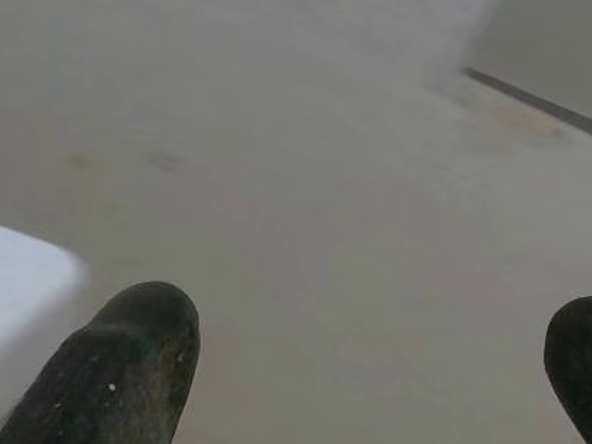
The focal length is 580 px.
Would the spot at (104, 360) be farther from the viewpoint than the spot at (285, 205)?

No.

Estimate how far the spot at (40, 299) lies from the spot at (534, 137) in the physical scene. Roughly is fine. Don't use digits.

Fifteen inches.

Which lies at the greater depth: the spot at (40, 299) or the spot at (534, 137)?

The spot at (534, 137).

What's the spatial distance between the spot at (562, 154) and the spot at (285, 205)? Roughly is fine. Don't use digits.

Nine inches.

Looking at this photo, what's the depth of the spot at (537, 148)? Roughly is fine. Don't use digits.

Nineteen inches.

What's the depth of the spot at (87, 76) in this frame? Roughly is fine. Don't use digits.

Twenty inches.

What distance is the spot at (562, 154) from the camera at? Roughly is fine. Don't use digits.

Eighteen inches.

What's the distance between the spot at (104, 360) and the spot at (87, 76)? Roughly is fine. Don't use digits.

Nineteen inches.

